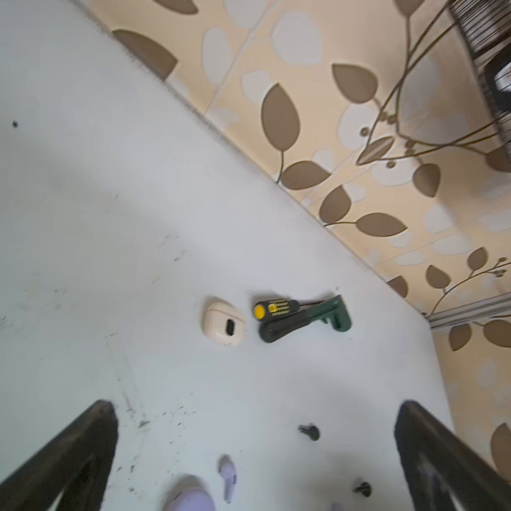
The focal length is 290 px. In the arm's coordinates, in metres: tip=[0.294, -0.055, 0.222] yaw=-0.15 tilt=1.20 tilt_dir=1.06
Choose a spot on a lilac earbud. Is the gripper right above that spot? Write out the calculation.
Lilac earbud: at (227, 478)
Where the gripper would land: (74, 447)
Gap right in the picture ≈ 0.149 m
Gap up in the picture ≈ -0.023 m
Picture right, in the arm's axes = (cos(yaw), sin(yaw)) = (cos(-0.15), sin(-0.15)) = (0.989, -0.149)
Picture up, in the arm's axes = (-sin(yaw), cos(yaw)) = (0.149, 0.989)
Move = gap right × picture right + gap up × picture up = 0.149 × (0.989, -0.149) + (-0.023) × (0.149, 0.989) = (0.144, -0.045) m
Target = tip + move = (0.294, -0.055) + (0.144, -0.045) = (0.438, -0.100) m
Distance to move = √(0.144² + (-0.045)²) = 0.151 m
Lined up (within 0.02 m)? 0.151 ≥ 0.02, so no
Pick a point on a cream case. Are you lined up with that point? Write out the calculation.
Cream case: at (225, 326)
Where the gripper would land: (74, 447)
Gap right in the picture ≈ 0.119 m
Gap up in the picture ≈ 0.115 m
Picture right, in the arm's axes = (cos(yaw), sin(yaw)) = (cos(-0.15), sin(-0.15)) = (0.989, -0.149)
Picture up, in the arm's axes = (-sin(yaw), cos(yaw)) = (0.149, 0.989)
Move = gap right × picture right + gap up × picture up = 0.119 × (0.989, -0.149) + 0.115 × (0.149, 0.989) = (0.135, 0.096) m
Target = tip + move = (0.294, -0.055) + (0.135, 0.096) = (0.429, 0.041) m
Distance to move = √(0.135² + 0.096²) = 0.166 m
Lined up (within 0.02 m)? 0.166 ≥ 0.02, so no
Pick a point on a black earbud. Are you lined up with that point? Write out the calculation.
Black earbud: at (310, 432)
Where the gripper would land: (74, 447)
Gap right in the picture ≈ 0.280 m
Gap up in the picture ≈ 0.020 m
Picture right, in the arm's axes = (cos(yaw), sin(yaw)) = (cos(-0.15), sin(-0.15)) = (0.989, -0.149)
Picture up, in the arm's axes = (-sin(yaw), cos(yaw)) = (0.149, 0.989)
Move = gap right × picture right + gap up × picture up = 0.280 × (0.989, -0.149) + 0.020 × (0.149, 0.989) = (0.280, -0.022) m
Target = tip + move = (0.294, -0.055) + (0.280, -0.022) = (0.574, -0.077) m
Distance to move = √(0.280² + (-0.022)²) = 0.281 m
Lined up (within 0.02 m)? 0.281 ≥ 0.02, so no
